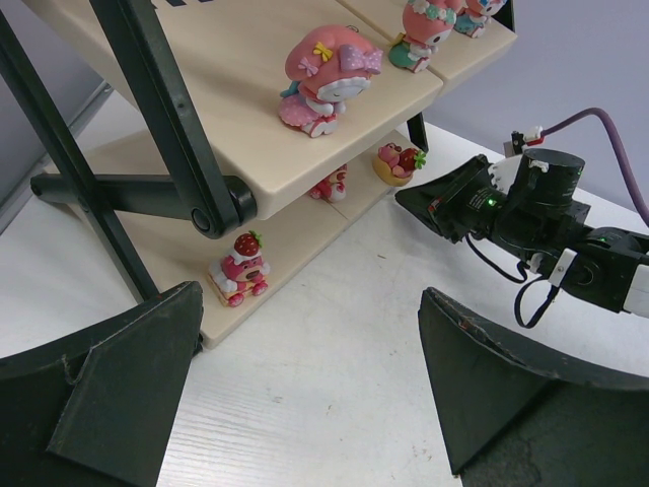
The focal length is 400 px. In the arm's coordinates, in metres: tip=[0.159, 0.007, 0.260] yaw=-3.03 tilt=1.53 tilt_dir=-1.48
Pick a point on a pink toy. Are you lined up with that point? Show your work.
Pink toy: pixel (335, 61)
Going straight down, the gripper lands at: (212, 429)
Error right in the picture ≈ -0.004 m
Error up in the picture ≈ 0.096 m
Picture right, in the arm's axes = (cos(yaw), sin(yaw)) = (cos(-3.03), sin(-3.03)) = (-0.994, -0.111)
Picture up, in the arm's axes = (-sin(yaw), cos(yaw)) = (0.111, -0.994)
Move = error right × picture right + error up × picture up = -0.004 × (-0.994, -0.111) + 0.096 × (0.111, -0.994) = (0.015, -0.095) m
New position = tip + move = (0.159, 0.007) + (0.015, -0.095) = (0.174, -0.088) m
Distance to move = √(0.015² + (-0.095)²) = 0.096 m
Lined up (within 0.02 m)? 0.096 ≥ 0.02, so no
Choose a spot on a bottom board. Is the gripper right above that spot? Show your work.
Bottom board: pixel (176, 254)
Going straight down, the gripper lands at: (212, 429)
Error right in the picture ≈ -0.063 m
Error up in the picture ≈ 0.146 m
Picture right, in the arm's axes = (cos(yaw), sin(yaw)) = (cos(-3.03), sin(-3.03)) = (-0.994, -0.111)
Picture up, in the arm's axes = (-sin(yaw), cos(yaw)) = (0.111, -0.994)
Move = error right × picture right + error up × picture up = -0.063 × (-0.994, -0.111) + 0.146 × (0.111, -0.994) = (0.079, -0.138) m
New position = tip + move = (0.159, 0.007) + (0.079, -0.138) = (0.238, -0.131) m
Distance to move = √(0.079² + (-0.138)²) = 0.159 m
Lined up (within 0.02 m)? 0.159 ≥ 0.02, so no
